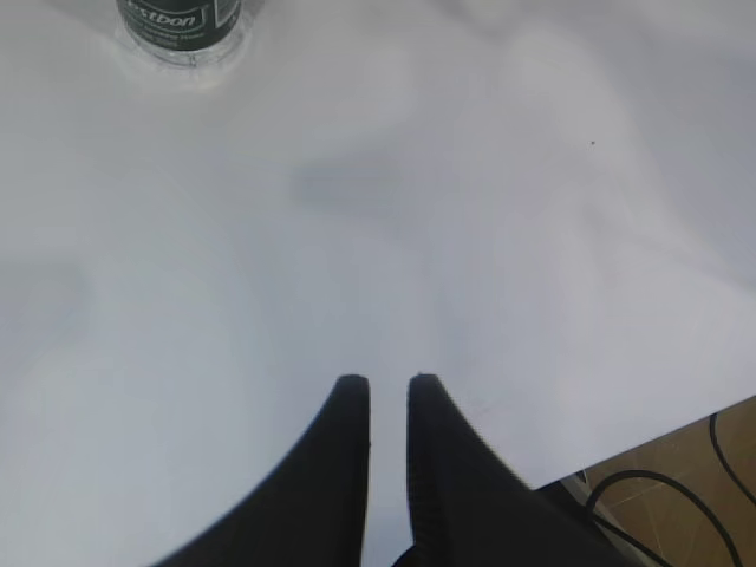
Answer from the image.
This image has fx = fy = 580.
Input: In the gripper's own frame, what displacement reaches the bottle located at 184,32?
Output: left by 3.7 inches, up by 3.0 inches and forward by 7.5 inches
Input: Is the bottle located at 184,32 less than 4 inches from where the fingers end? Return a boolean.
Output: false
